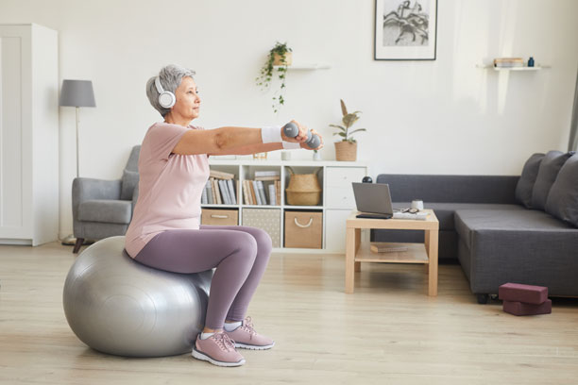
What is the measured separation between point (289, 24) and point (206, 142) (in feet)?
11.8

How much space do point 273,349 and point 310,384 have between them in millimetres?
434

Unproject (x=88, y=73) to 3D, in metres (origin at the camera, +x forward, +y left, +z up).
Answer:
(5.91, 1.79, 1.06)

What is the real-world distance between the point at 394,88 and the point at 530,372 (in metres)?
3.50

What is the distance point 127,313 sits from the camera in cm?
239

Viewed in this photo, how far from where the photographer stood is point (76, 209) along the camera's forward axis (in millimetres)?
5152

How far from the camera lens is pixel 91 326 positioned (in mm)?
2455

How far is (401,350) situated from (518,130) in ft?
10.9

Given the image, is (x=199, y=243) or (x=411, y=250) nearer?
(x=199, y=243)

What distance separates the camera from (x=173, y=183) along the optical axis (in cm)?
248

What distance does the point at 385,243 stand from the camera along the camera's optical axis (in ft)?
14.3

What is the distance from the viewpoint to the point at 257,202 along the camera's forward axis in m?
5.42

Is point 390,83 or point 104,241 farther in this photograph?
point 390,83

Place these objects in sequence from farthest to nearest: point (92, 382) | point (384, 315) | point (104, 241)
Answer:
1. point (384, 315)
2. point (104, 241)
3. point (92, 382)

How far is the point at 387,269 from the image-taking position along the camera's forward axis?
15.2ft

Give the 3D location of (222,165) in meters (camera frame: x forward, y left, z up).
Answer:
(5.73, 0.58, 0.23)

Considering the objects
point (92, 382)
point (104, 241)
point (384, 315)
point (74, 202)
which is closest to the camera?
point (92, 382)

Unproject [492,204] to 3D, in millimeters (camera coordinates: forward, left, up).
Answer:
(5246, -1608, -93)

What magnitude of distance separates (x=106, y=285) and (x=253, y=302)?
48.8 inches

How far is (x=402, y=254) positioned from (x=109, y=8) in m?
3.56

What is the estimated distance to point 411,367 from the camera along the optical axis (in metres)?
2.47

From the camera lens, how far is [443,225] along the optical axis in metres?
4.73

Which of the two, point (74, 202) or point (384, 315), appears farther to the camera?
point (74, 202)
